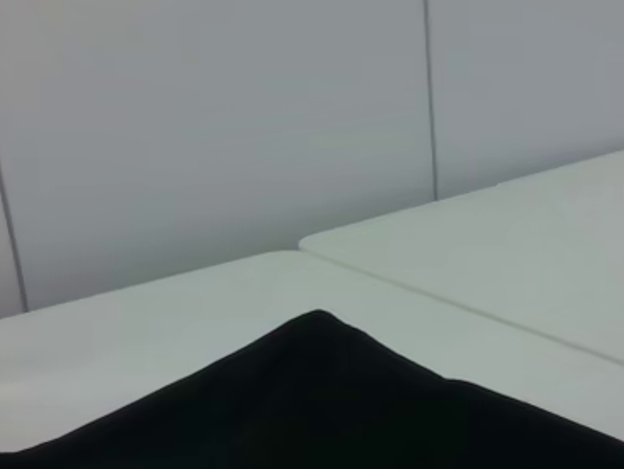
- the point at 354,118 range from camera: 36.5 in
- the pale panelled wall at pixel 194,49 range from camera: 33.3 in
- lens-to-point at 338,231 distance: 35.1 in
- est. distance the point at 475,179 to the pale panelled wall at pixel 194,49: 12.6 in
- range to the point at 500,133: 39.7 in
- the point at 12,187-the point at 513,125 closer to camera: the point at 12,187
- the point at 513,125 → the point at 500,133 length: 0.7 in
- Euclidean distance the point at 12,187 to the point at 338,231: 10.8 in
